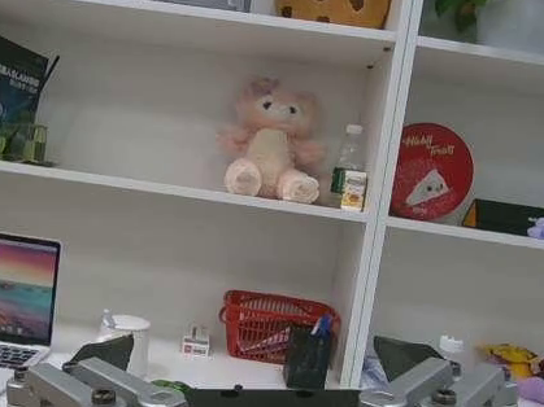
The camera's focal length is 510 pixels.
**Question:** What distance is point <412, 46> from the camera at (centimetres)? A rough figure will do. Write numbers in words.
**Answer:** Ninety-nine centimetres

**Question:** What depth does the camera see point <535, 23> at (centimetres)? A rough figure will do. Write numbers in words.
**Answer:** One hundred three centimetres

**Question:** Kindly provide the distance between point <349, 285> and point <66, 327>. [centimetres] A rough figure will do. Write numbers in words.
**Answer:** Sixty-three centimetres

**Question:** Along the viewing direction, how far away is point <197, 97> (centimetres)? A rough figure will do. Write numbers in words.
**Answer:** One hundred twenty-one centimetres

**Question:** i need the depth for point <296, 7>
[centimetres] A rough figure will do. Write numbers in words.
**Answer:** One hundred eleven centimetres

